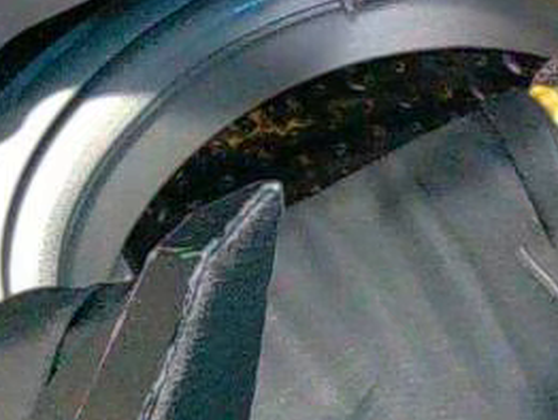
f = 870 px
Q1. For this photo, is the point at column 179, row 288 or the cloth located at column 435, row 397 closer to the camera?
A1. the point at column 179, row 288

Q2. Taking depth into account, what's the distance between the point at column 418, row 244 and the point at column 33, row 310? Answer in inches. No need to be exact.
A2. 4 in

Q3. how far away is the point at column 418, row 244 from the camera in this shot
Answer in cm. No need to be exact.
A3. 20 cm

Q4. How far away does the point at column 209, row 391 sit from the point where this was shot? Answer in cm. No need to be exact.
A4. 9 cm

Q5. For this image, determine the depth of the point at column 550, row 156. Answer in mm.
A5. 206 mm

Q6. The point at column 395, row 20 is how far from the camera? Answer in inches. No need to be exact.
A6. 22 in

